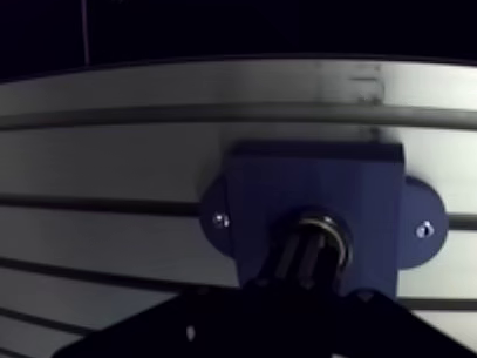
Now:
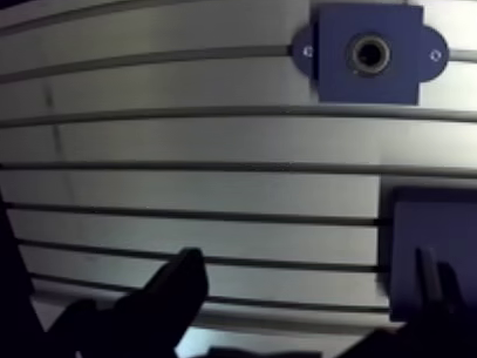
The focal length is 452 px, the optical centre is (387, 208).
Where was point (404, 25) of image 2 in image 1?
[369, 194]
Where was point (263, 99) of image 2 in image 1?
[172, 272]
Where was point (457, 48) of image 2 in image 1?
[462, 212]
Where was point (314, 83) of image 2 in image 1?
[239, 259]
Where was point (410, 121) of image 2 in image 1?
hidden
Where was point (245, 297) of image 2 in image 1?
out of view
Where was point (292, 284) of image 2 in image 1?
out of view
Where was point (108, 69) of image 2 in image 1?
out of view
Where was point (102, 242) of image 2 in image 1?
out of view
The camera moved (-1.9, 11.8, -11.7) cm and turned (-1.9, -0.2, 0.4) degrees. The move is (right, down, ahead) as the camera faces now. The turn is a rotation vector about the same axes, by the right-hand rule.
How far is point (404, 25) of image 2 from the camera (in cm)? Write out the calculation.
Same point in image 1: (369, 194)
Lens distortion: too large to triangulate
Depth ≈ 30.1 cm
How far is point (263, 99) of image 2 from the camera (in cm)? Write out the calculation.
Same point in image 1: (172, 272)
Lens distortion: too large to triangulate
Depth ≈ 34.9 cm
